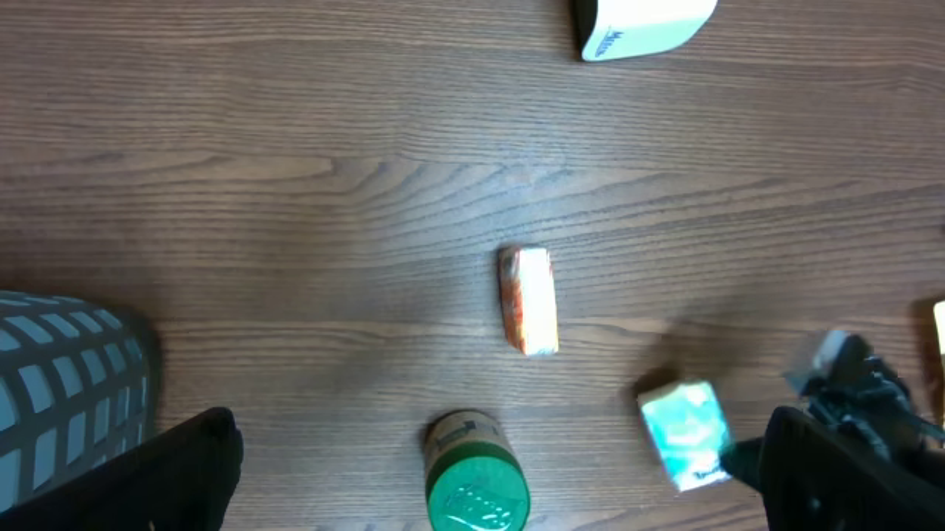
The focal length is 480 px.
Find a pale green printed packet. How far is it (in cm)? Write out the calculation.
Position in the image: (681, 407)
Edge pixels: (672, 384), (707, 484)
Span in the image = sqrt((707 - 672)^2 + (484 - 384)^2) = 106 px
Real span: about 7.7 cm
Depth = focal length * real span / span in the image = 480 * 7.7 / 106 = 34.9 cm
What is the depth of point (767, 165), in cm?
40.2
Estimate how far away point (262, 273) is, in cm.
35.7
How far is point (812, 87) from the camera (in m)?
0.404
